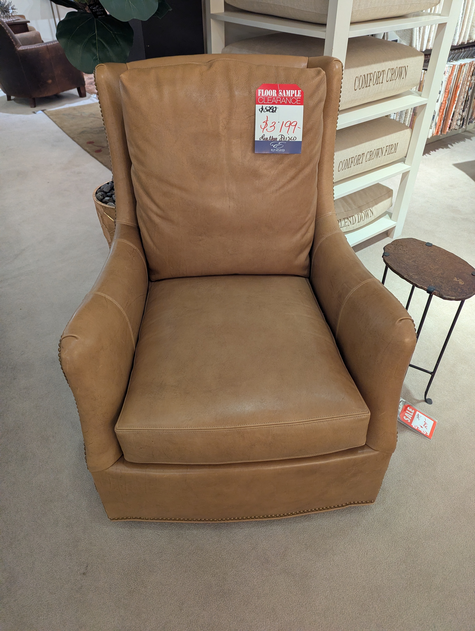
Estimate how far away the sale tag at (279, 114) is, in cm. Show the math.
Endpoints: (278, 84), (278, 153)
True size ≈ 18.7 cm
Size in pixels = 153 − 84 = 69 px
Focal length ≈ 440 px
Distance = focal length × true size / size in pixels = 440 × 18.7 / 69 = 119.2 cm
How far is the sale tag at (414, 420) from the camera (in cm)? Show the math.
Endpoints: (398, 408), (433, 431)
True size ≈ 14.5 cm
Size in pixels = √((433 − 398)² + (431 − 408)²) = 42 px
Distance = focal length × true size / size in pixels = 440 × 14.5 / 42 = 151.9 cm
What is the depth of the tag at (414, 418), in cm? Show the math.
Endpoints: (398, 408), (434, 431)
True size ≈ 14.5 cm
Size in pixels = √((434 − 398)² + (431 − 408)²) = 43 px
Distance = focal length × true size / size in pixels = 440 × 14.5 / 43 = 148.4 cm
